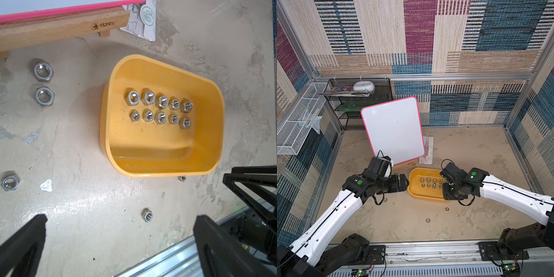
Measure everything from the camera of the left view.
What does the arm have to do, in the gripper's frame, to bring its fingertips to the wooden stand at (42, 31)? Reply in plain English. 9.0 centimetres to the left, 10.6 centimetres up and 14.1 centimetres forward, gripper frame.
